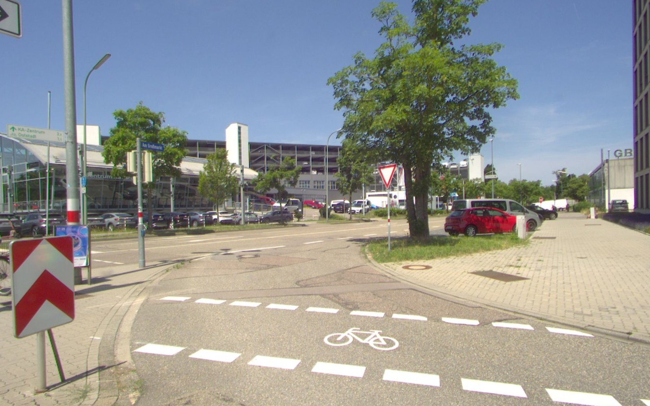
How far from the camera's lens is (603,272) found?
9.20 m

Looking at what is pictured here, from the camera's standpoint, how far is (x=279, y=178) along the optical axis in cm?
3395

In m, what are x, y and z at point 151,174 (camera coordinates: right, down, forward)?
(-4.98, -0.77, 11.16)

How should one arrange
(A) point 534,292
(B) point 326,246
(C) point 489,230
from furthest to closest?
1. (C) point 489,230
2. (B) point 326,246
3. (A) point 534,292

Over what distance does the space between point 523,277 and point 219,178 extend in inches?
1233

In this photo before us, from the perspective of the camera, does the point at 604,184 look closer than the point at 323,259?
No

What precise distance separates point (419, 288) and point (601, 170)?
7309 centimetres

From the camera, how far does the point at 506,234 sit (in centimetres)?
1839

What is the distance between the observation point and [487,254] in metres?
12.8

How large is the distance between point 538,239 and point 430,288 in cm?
1186

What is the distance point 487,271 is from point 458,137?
7859mm

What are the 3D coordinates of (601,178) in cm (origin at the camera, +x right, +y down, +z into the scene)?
(4553, -383, 6808)

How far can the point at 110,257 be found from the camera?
13487mm

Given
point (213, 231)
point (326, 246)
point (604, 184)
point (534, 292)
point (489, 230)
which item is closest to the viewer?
point (534, 292)

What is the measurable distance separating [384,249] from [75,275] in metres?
11.0

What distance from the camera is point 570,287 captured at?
7805 millimetres

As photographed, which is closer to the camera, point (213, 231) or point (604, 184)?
point (213, 231)

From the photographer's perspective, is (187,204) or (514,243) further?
(187,204)

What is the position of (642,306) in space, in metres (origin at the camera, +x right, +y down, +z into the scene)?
(5.00, 1.58, 6.47)

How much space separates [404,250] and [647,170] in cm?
3600

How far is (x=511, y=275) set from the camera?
927 centimetres

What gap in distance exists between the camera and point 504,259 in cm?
1148

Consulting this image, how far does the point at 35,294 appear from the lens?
7.22m
